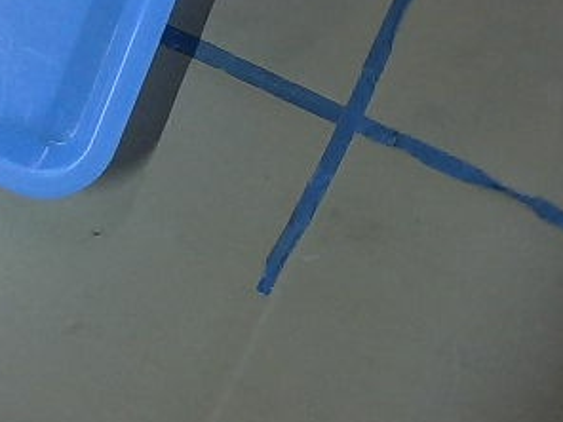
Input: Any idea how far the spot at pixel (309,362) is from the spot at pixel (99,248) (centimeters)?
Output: About 12.6 centimeters.
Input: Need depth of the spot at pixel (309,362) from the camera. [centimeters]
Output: About 47.4 centimeters.
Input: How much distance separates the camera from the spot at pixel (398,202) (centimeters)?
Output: About 45.6 centimeters.
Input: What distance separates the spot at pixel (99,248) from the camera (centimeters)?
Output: About 46.1 centimeters.
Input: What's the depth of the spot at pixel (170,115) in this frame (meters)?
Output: About 0.447 meters.
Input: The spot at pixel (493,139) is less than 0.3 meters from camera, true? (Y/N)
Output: N.
